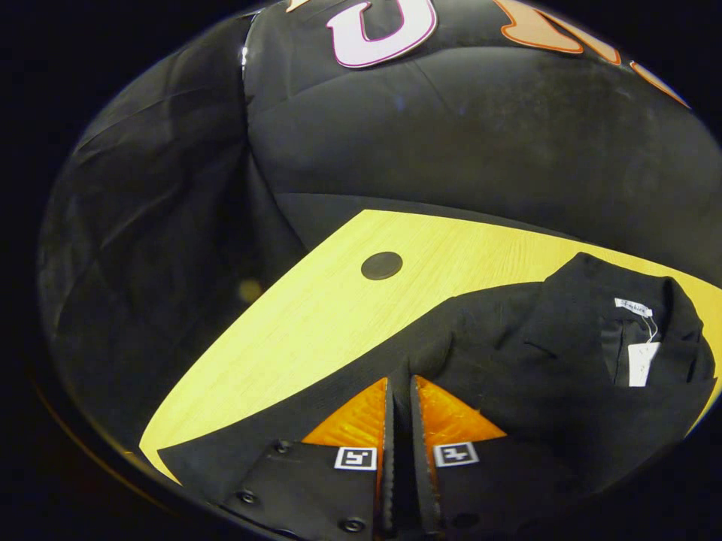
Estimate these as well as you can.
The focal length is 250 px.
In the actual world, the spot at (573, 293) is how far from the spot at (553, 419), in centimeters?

Approximately 13.6 cm.

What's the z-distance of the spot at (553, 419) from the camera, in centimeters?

Approximately 9.4 cm.

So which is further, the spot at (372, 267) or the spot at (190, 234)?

The spot at (190, 234).

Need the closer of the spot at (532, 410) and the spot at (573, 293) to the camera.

The spot at (532, 410).

